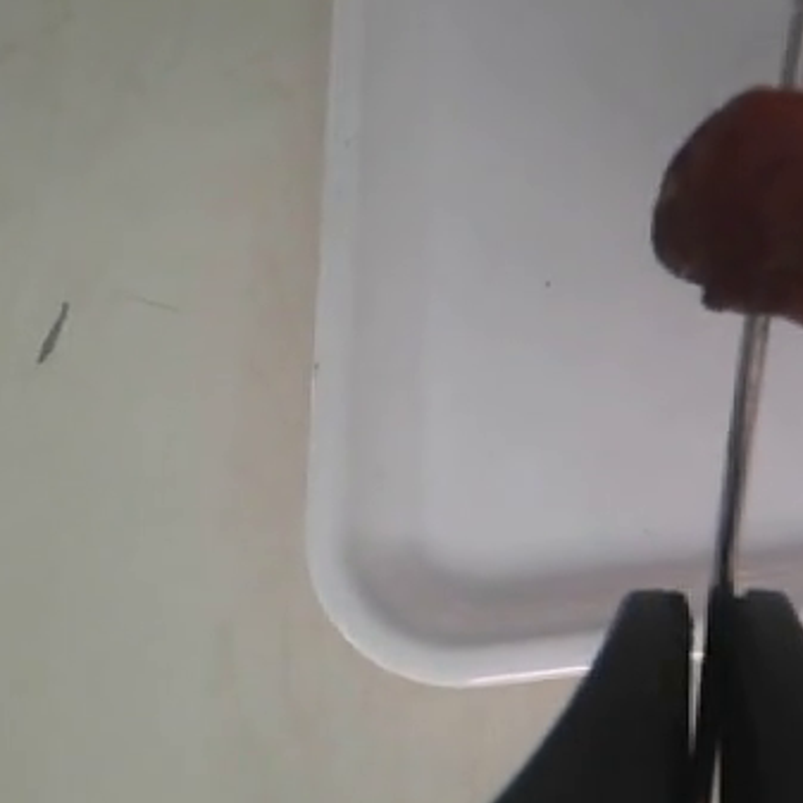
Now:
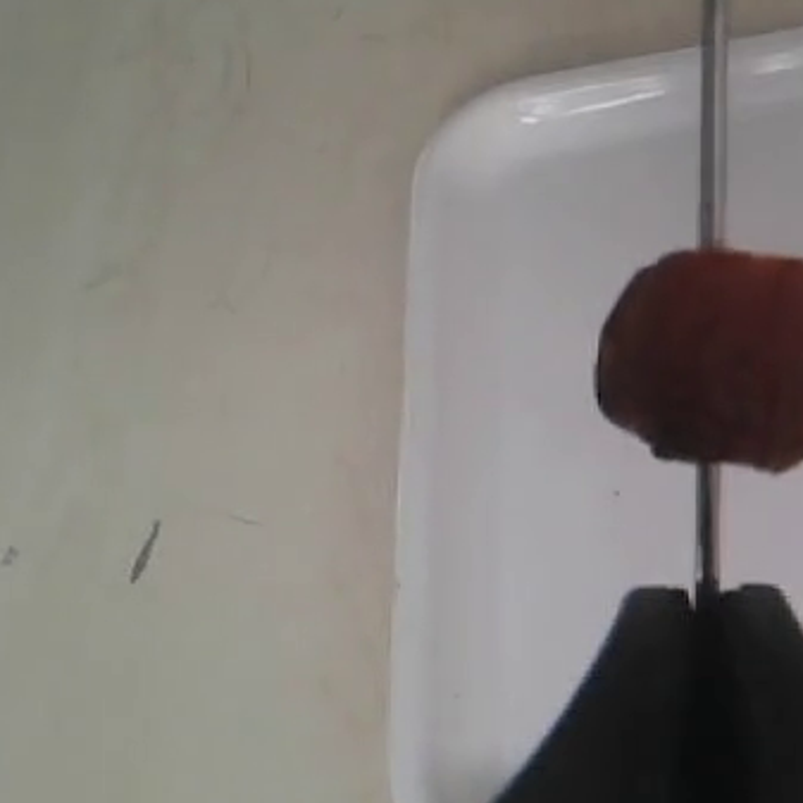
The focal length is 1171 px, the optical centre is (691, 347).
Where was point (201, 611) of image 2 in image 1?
[113, 395]
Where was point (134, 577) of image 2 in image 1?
[41, 359]
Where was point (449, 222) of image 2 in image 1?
[374, 5]
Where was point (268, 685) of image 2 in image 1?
[184, 468]
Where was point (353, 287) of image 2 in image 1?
[272, 71]
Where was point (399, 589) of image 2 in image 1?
[320, 375]
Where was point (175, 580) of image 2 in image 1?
[85, 364]
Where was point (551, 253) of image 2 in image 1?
[483, 40]
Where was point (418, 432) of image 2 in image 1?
[341, 220]
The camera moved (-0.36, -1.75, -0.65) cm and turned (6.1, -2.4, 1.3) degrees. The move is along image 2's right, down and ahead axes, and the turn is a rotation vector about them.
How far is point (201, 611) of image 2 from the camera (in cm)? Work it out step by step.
Same point in image 1: (113, 395)
Lens distortion: small
Corrected for the turn = (113, 395) rotated by (-6.1, 2.4, -1.3) degrees = (170, 531)
Parallax in y = 531 − 611 = -80 px
Pixels from centre = 531 − 347 = 184 px
Depth = (focal length × move down − pixels from centre × move ahead) / parallax = (1171 × (-1.75) − 184 × (-0.65)) / (-80) = (-2049.25 − (-119.6)) / (-80) = -1929.65 / (-80) = 24.1 cm
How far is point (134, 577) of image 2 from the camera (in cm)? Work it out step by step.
Same point in image 1: (41, 359)
Lens distortion: small
Corrected for the turn = (41, 359) rotated by (-6.1, 2.4, -1.3) degrees = (101, 497)
Parallax in y = 497 − 577 = -80 px
Pixels from centre = 497 − 347 = 150 px
Depth = (focal length × move down − pixels from centre × move ahead) / parallax = (1171 × (-1.75) − 150 × (-0.65)) / (-80) = (-2049.25 − (-97.5)) / (-80) = -1951.75 / (-80) = 24.4 cm
